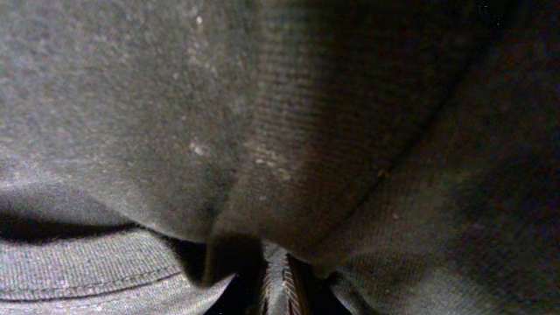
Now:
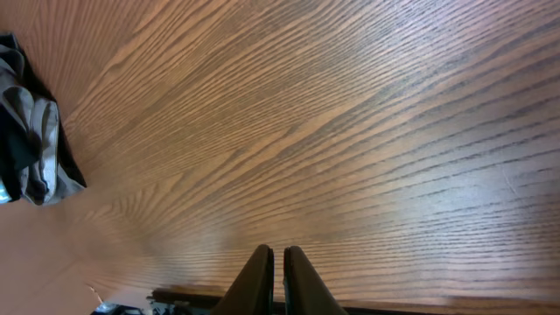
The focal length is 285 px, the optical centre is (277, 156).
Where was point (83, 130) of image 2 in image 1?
out of view
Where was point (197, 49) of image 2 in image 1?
out of view
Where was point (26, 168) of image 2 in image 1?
out of view
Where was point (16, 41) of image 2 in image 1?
out of view
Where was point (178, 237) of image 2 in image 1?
out of view
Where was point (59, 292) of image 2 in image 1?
out of view
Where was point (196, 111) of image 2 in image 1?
out of view
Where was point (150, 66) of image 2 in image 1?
out of view
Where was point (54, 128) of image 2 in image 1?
out of view
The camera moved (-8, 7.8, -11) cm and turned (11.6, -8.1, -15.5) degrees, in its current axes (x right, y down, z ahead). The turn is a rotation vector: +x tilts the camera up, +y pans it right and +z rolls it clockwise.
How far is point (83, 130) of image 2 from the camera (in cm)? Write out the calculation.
Same point in image 1: out of view, so can't triangulate
Depth ≈ 46.6 cm
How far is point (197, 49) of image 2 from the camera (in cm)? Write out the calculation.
Same point in image 1: out of view, so can't triangulate
Depth ≈ 27.3 cm
